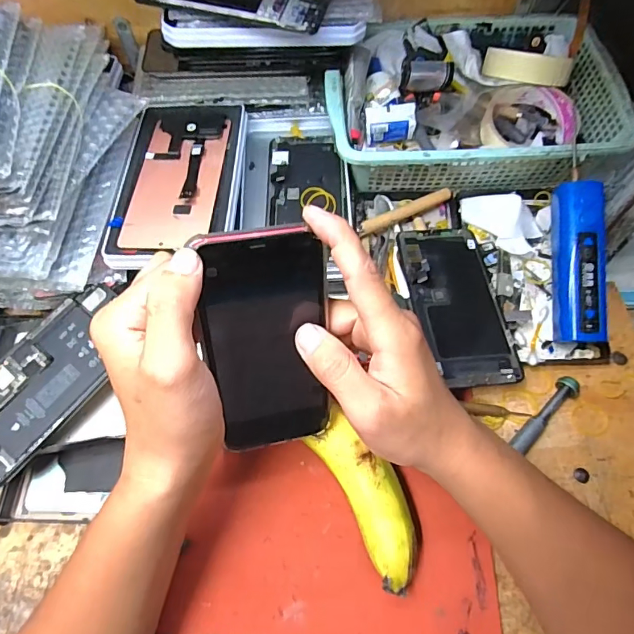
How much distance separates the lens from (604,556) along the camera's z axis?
0.247 metres

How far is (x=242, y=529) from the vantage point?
324 mm

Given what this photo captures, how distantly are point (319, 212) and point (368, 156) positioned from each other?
18.6cm

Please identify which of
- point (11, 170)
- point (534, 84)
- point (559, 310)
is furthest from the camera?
point (534, 84)

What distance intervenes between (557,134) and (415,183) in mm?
153

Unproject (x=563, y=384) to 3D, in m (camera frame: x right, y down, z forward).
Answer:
(0.196, 0.053, 0.361)

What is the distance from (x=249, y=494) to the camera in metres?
0.335

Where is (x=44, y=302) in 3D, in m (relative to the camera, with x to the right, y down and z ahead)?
(-0.229, -0.012, 0.382)

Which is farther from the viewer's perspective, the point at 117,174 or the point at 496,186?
the point at 496,186

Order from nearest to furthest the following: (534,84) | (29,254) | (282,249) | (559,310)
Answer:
(282,249)
(29,254)
(559,310)
(534,84)

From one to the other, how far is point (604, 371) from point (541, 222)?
150 mm

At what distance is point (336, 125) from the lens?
1.360 ft

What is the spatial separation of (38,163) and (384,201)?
287 mm

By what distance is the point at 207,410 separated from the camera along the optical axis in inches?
8.93

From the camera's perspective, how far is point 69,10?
0.446 m

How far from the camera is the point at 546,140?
44.4cm

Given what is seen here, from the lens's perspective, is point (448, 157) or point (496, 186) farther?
point (496, 186)

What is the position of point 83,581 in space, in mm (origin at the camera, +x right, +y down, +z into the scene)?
(-122, 138, 235)

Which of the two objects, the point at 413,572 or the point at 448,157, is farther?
the point at 448,157

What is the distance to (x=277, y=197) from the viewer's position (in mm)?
425

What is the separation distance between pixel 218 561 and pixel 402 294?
0.247 metres

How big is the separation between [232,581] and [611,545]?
0.237m

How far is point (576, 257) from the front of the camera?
36.6cm
